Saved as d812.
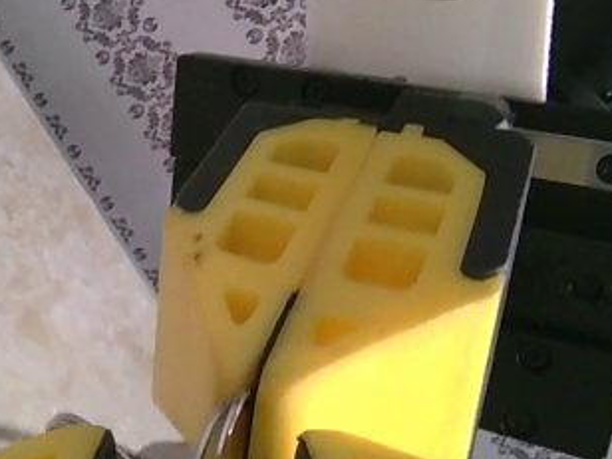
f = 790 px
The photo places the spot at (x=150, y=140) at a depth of 72.5 centimetres.
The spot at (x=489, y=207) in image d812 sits 12.3 centimetres from the camera.
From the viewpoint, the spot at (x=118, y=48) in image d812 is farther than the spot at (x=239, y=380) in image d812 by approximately 60.3 centimetres.
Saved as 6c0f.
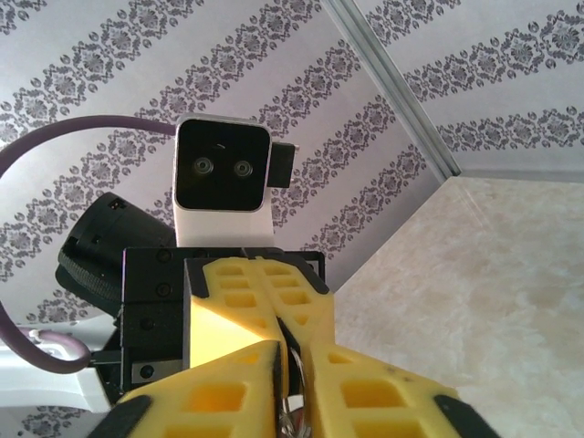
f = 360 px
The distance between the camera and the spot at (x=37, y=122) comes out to 58.9 centimetres.
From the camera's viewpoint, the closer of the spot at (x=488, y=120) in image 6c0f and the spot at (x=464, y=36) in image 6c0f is the spot at (x=464, y=36) in image 6c0f.
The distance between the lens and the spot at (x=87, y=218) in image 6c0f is 22.2 centimetres.
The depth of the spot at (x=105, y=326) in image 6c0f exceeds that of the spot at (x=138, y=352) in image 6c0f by 12.2 centimetres.
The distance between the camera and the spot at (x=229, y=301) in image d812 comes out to 10.9 centimetres.
